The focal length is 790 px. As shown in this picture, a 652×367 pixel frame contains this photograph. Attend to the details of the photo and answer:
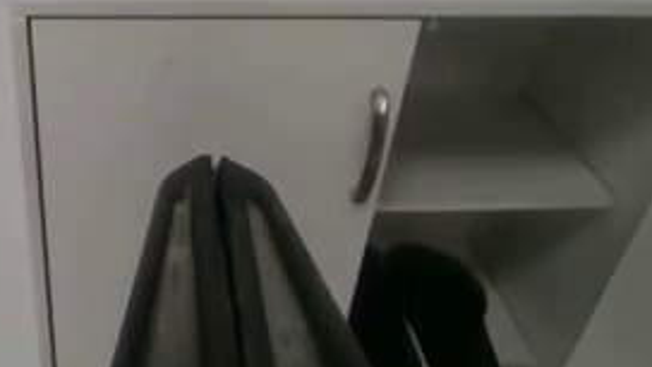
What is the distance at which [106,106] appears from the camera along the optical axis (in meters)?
0.457

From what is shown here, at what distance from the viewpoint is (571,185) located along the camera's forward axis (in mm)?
733

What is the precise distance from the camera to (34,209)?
479mm

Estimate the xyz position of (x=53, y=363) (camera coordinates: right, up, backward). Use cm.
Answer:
(-20.8, -13.9, -57.2)

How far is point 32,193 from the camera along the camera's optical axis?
471 mm

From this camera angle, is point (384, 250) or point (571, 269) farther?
point (384, 250)

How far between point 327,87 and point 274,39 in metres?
0.051

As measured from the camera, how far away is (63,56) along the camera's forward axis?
1.405 feet

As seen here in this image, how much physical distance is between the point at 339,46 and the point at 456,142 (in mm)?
292

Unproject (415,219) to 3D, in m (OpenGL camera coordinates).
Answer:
(0.100, -0.043, -0.962)

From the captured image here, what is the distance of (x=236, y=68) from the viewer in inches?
18.50

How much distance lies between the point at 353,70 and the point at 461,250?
0.521m

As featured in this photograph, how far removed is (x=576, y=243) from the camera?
2.548 feet

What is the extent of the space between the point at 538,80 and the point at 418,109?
136 millimetres

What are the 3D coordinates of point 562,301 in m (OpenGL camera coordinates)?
(0.215, -0.112, -0.796)

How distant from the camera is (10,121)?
0.741 m

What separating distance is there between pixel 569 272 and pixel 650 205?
0.464 ft

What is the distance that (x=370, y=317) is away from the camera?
0.815m

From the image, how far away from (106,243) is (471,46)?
0.468 meters
